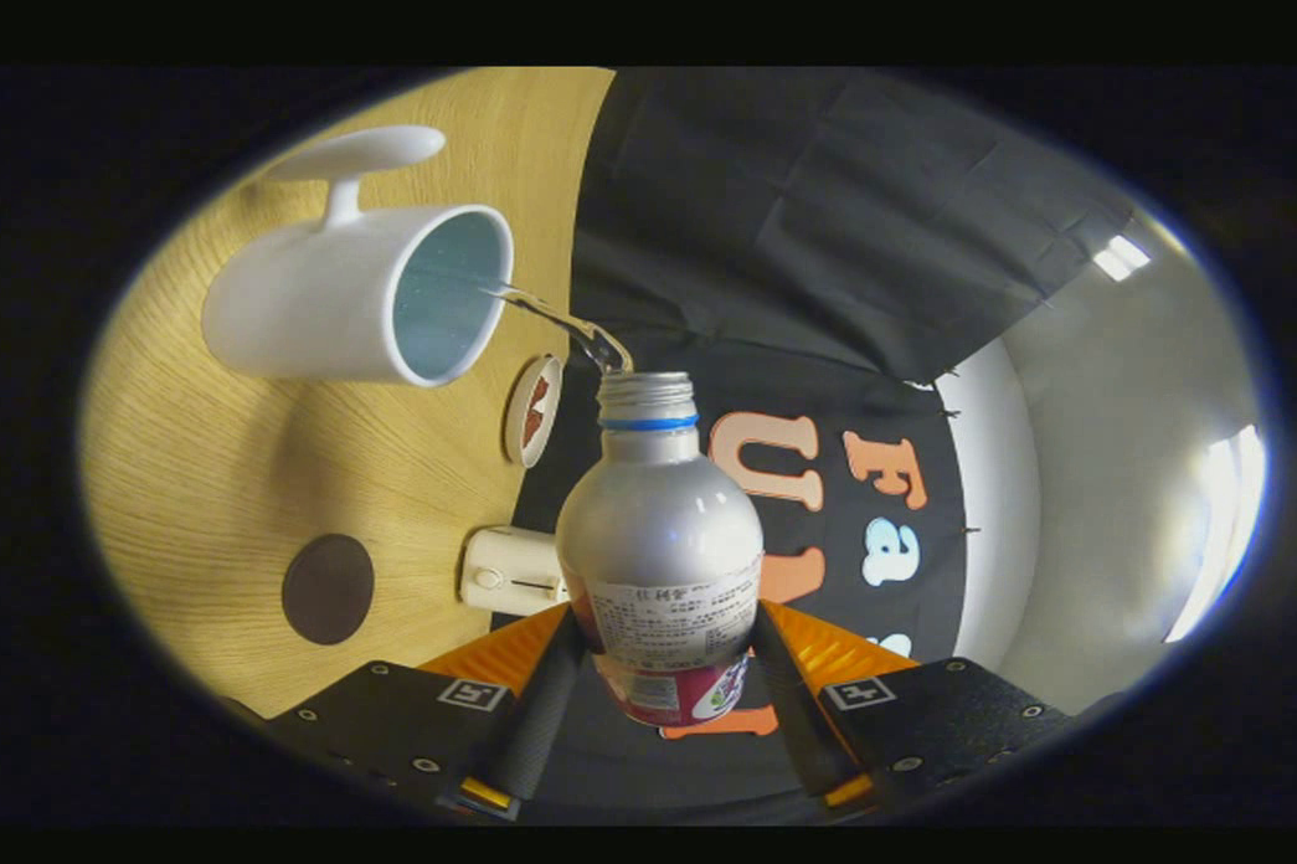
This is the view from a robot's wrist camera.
the bottle width (real): 5.9 cm.
